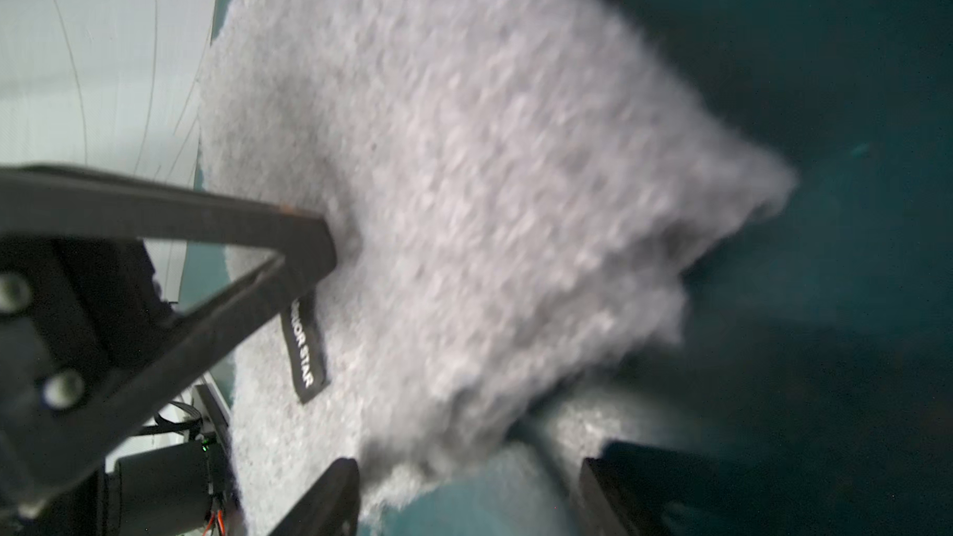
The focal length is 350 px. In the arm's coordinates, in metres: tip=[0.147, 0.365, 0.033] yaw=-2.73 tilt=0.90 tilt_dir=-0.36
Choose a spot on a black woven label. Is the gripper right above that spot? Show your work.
Black woven label: pixel (305, 349)
Where the gripper would land: (511, 468)
Gap right in the picture ~ -0.066 m
Gap up in the picture ~ 0.032 m
Picture right, in the arm's axes = (cos(yaw), sin(yaw)) = (cos(-2.73), sin(-2.73)) = (-0.916, -0.400)
Picture up, in the arm's axes = (-sin(yaw), cos(yaw)) = (0.400, -0.916)
Move = gap right * picture right + gap up * picture up = -0.066 * (-0.916, -0.400) + 0.032 * (0.400, -0.916) = (0.073, -0.003) m
Target = tip + move = (0.147, 0.365) + (0.073, -0.003) = (0.220, 0.362) m
Length of the move = sqrt(0.073**2 + (-0.003)**2) = 0.073 m
Lined up (within 0.02 m)? 0.073 >= 0.02, so no
